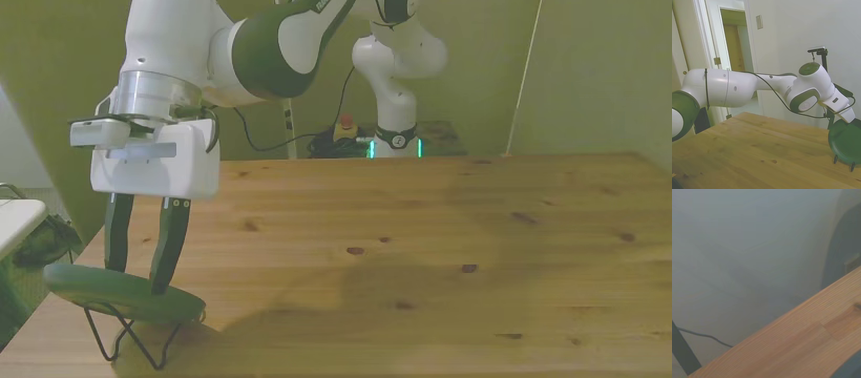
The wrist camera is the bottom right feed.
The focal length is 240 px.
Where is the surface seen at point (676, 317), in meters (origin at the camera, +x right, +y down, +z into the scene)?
(-0.242, 0.092, 0.659)

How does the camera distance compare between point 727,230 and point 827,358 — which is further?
point 727,230

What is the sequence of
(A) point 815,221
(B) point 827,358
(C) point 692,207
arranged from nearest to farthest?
1. (B) point 827,358
2. (C) point 692,207
3. (A) point 815,221

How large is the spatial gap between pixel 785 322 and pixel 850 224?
1.675ft

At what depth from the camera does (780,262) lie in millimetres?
719

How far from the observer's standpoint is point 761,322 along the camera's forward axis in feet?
2.906

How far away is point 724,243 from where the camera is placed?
22.73 inches

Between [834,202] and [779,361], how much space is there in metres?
0.492

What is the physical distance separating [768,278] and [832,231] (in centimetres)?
24.4

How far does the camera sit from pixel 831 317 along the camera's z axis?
0.363 m

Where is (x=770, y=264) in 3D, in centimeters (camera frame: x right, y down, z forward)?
(1.1, -5.5, 70.3)

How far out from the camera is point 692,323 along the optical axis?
704 millimetres

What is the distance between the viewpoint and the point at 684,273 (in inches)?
22.70

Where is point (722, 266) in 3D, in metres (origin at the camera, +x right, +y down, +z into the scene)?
(-0.113, -0.043, 0.619)

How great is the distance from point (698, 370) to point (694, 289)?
29.7 centimetres

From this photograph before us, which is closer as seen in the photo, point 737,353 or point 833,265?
point 737,353

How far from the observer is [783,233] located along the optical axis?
0.646m

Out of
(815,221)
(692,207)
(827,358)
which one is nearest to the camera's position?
(827,358)

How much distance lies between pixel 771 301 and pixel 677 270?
0.359 m

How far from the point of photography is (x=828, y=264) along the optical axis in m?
0.851

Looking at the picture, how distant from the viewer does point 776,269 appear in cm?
72.8

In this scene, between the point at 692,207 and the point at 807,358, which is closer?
the point at 807,358

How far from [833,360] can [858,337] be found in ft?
0.161
